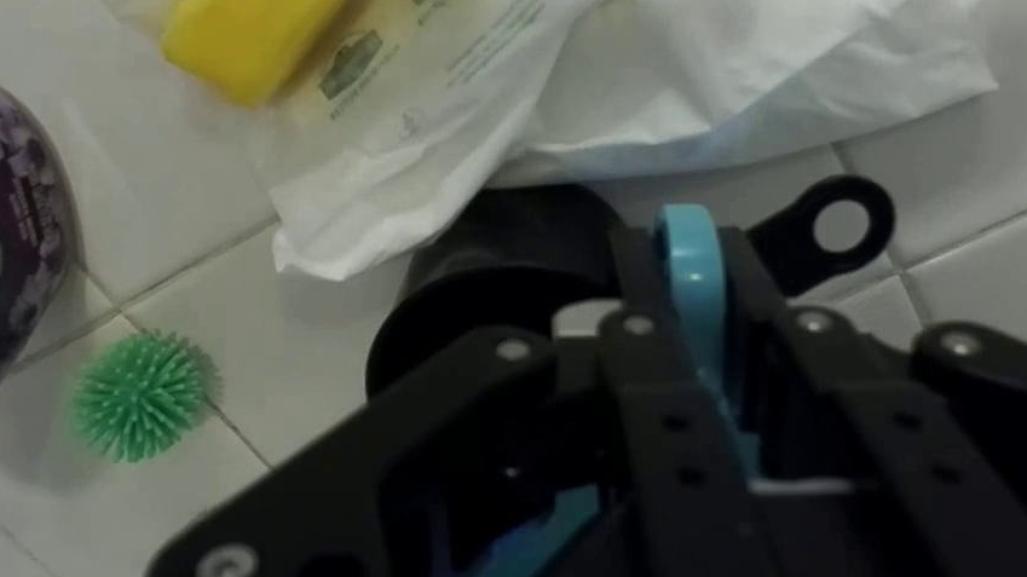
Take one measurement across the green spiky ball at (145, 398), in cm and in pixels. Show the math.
Physical size ≈ 3.8 cm
Edge pixels: (100, 349), (181, 438)
Apparent size = √((181 - 100)² + (438 - 349)²) = 120 px
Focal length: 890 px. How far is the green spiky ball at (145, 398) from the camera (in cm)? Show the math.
Distance from the camera = focal length · physical size / apparent size = 890 · 3.8 / 120 = 28.2 cm
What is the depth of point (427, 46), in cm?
23.4
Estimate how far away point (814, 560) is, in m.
0.086
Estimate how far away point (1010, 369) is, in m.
0.114
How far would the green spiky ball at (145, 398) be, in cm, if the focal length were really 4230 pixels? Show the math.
Distance from the camera = focal length · physical size / apparent size = 4230 · 3.8 / 120 = 133.9 cm
